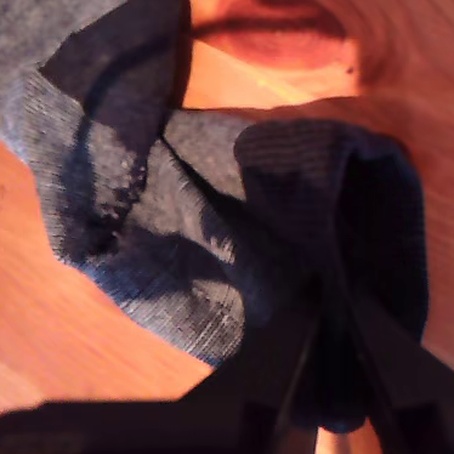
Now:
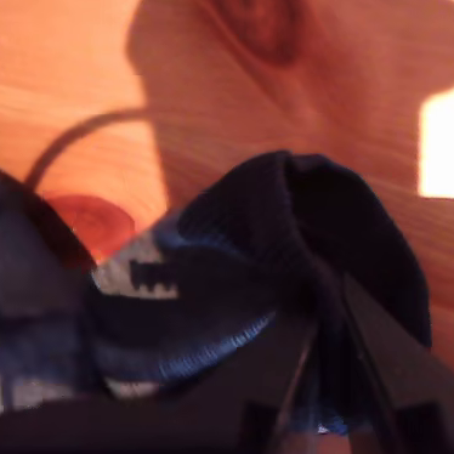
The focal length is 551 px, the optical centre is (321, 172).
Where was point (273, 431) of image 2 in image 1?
on the gripper
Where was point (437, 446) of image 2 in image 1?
on the gripper
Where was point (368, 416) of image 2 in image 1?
on the gripper
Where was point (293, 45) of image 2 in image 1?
out of view
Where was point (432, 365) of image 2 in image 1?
on the gripper
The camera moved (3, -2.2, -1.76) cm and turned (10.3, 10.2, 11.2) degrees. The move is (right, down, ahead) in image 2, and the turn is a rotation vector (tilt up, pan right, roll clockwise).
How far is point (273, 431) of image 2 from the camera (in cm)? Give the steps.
Match in image 1: it moves with the camera, so can't triangulate
Depth ≈ 7.0 cm
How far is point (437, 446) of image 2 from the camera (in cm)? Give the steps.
Match in image 1: it moves with the camera, so can't triangulate
Depth ≈ 5.4 cm
